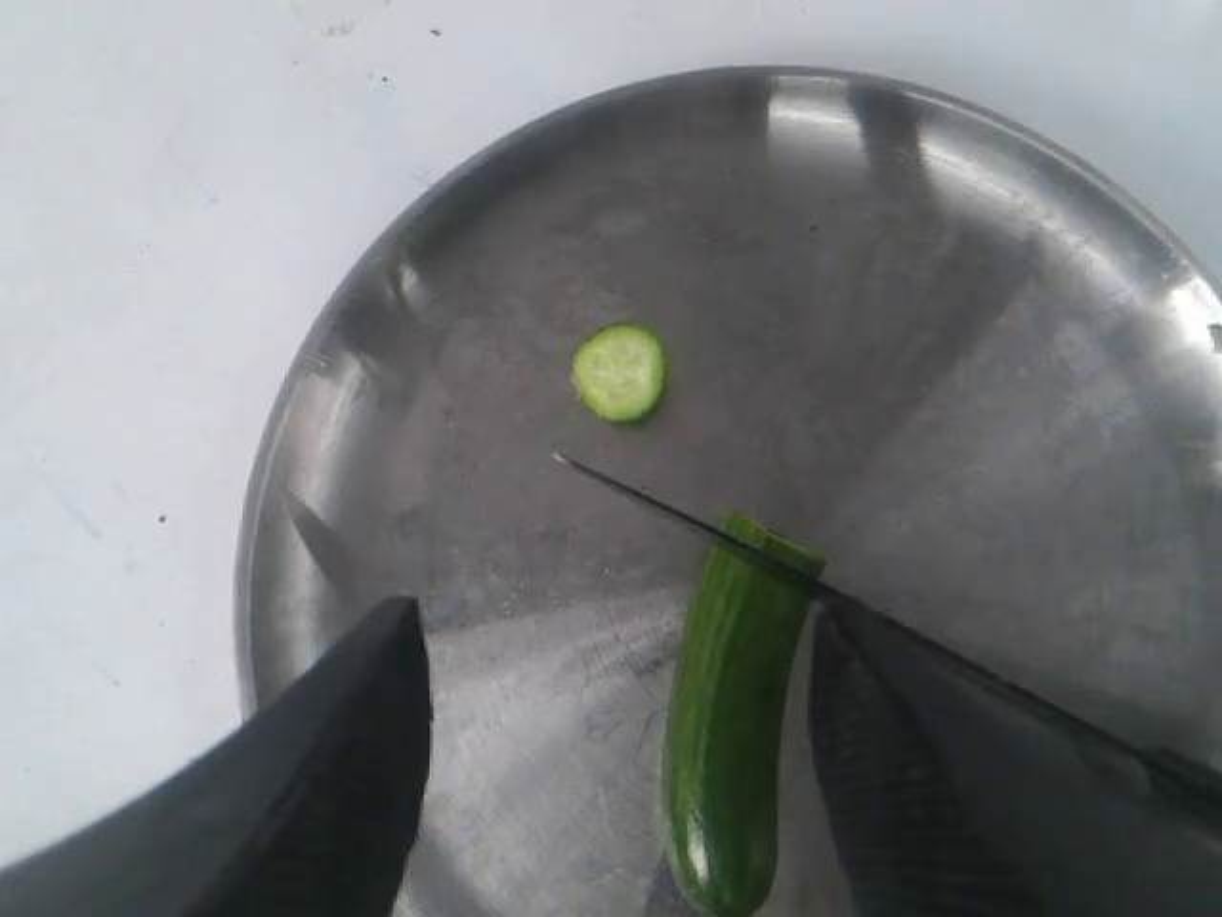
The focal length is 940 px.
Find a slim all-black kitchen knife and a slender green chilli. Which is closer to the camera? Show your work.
Slim all-black kitchen knife: at (650, 501), depth ≈ 23.2 cm
Slender green chilli: at (730, 747), depth ≈ 19.6 cm
Compare the depths: 19.6 < 23.2
Closer to the camera: slender green chilli
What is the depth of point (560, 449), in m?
0.235
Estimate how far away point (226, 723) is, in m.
0.217
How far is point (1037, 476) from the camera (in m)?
0.235
